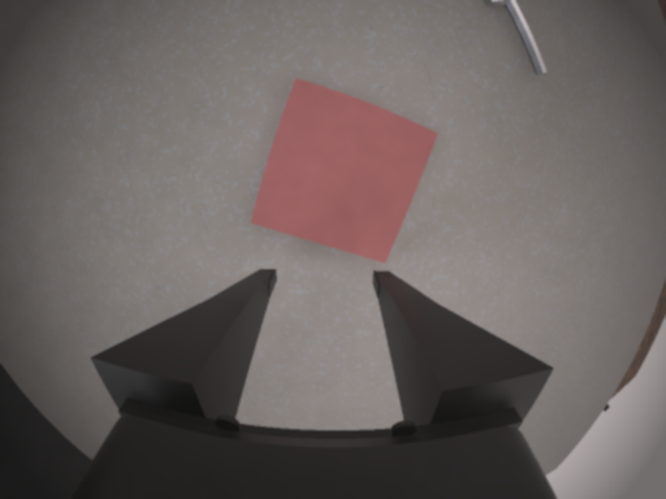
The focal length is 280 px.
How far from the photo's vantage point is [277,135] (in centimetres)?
12.9

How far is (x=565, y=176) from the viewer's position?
0.490 feet

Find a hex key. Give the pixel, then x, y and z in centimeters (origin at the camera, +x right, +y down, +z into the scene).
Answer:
[522, 33], at (11.8, -13.5, 10.7)

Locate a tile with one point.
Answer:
[341,172]

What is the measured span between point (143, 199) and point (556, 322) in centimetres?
35.1

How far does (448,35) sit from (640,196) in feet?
0.897

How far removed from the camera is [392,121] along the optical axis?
130 millimetres

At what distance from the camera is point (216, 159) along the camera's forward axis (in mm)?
134

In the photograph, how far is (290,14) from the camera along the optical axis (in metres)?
0.107

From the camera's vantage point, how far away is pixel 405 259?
0.538ft

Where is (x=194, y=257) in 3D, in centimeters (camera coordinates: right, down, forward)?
(-8.3, 0.5, 15.4)

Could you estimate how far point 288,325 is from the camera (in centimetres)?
17.6

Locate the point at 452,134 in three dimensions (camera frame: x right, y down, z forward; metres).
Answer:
(0.067, -0.064, 0.137)

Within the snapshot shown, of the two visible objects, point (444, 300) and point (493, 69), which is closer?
point (493, 69)

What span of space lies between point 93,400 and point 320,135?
37.6 cm

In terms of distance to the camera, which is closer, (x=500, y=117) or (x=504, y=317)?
(x=500, y=117)

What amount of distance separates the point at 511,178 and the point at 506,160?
0.013m

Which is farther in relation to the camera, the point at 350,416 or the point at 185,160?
the point at 350,416

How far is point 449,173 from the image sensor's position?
0.478 ft
